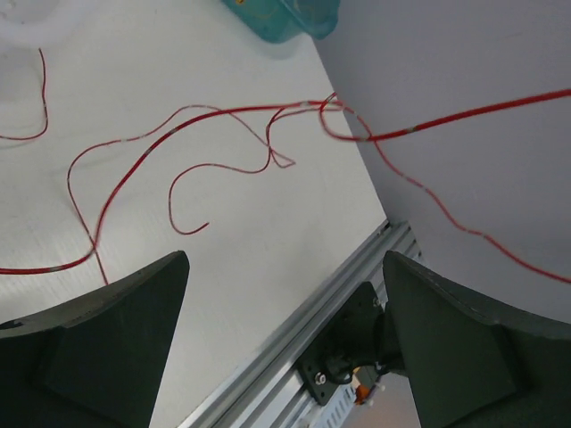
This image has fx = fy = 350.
Q1. Give the depth of point (448, 251) relative to the camera. Answer in metres. Tell me briefly.
A1. 0.686 meters.

Q2. How far is point (448, 251) from point (92, 228), in metres? Tell me briefly.
A2. 0.622 meters

Q3. From where this photo was taken, how far away is point (418, 148), in metres? Answer in a sentence.
A3. I'd say 0.644 meters.

Q4. In this image, is point (45, 292) over 0.13 meters away from the camera? Write 1 for yes and 0 for no.
A4. 1

